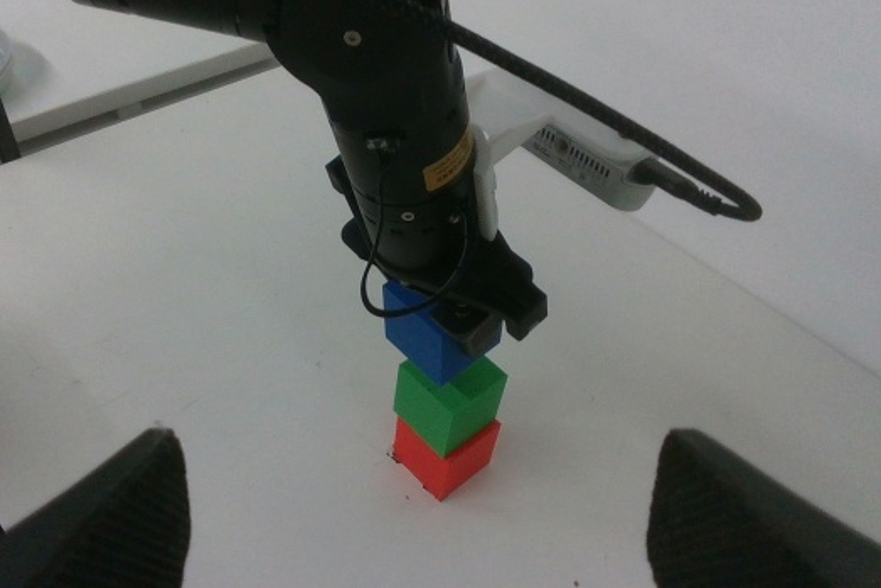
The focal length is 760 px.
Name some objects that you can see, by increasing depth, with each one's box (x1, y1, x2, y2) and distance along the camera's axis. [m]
1. green cube: [394, 357, 507, 458]; 0.460 m
2. red cube: [392, 418, 500, 500]; 0.512 m

